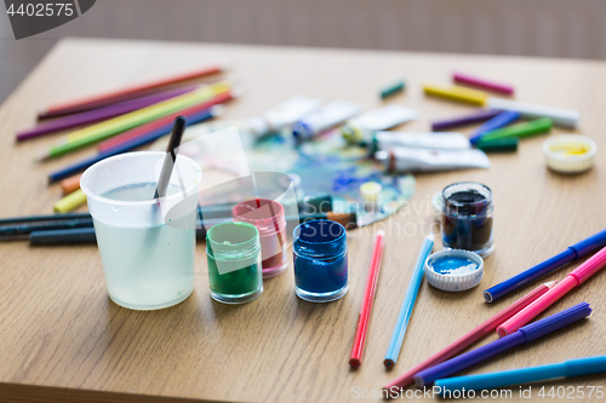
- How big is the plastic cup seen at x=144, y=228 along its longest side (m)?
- Looks like 0.090 m.
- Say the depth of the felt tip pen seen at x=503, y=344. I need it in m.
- Around 0.547 m.
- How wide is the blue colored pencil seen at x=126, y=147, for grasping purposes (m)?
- Around 0.007 m, I'd say.
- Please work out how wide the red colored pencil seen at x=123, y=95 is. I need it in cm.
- Probably around 0.8 cm.
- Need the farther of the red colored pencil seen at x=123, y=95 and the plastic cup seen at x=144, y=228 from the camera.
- The red colored pencil lies farther out.
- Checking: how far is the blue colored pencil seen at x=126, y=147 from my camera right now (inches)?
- It's 29.7 in away.
